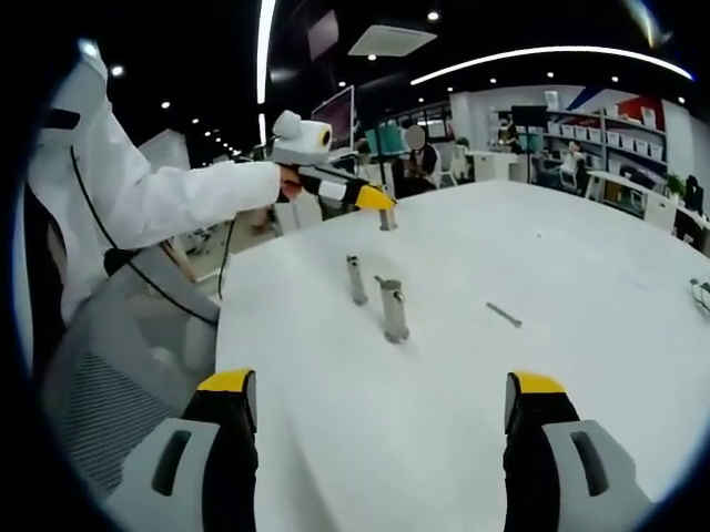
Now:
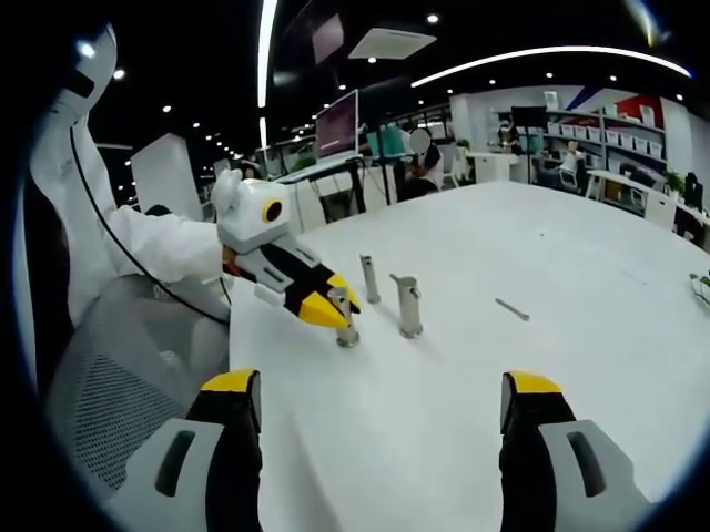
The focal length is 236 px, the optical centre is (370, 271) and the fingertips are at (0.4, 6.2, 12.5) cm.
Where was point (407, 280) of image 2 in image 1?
[391, 284]
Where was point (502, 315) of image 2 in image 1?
[493, 320]
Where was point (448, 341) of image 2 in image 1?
[436, 346]
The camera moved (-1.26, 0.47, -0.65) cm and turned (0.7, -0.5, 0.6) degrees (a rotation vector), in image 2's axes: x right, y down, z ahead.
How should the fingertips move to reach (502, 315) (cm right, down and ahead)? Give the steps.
In image 1: (493, 320)
Lens distortion: too large to triangulate
Depth by eye: about 24.0 cm
Right of the camera: about 15.4 cm
Down from the camera: about 5.2 cm
Offset = (right, down, depth) - fingertips = (15.4, 5.2, 24.0) - (0.4, 6.2, 12.5) = (15.0, -1.0, 11.5) cm
Between the fingers? no
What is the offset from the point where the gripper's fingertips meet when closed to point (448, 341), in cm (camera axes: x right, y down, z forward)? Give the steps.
In image 1: (436, 346)
Lens distortion: too large to triangulate
Depth by eye: about 22.7 cm
Right of the camera: about 8.1 cm
Down from the camera: about 7.3 cm
Offset = (right, down, depth) - fingertips = (8.1, 7.3, 22.7) - (0.4, 6.2, 12.5) = (7.7, 1.1, 10.2) cm
Between the fingers? no
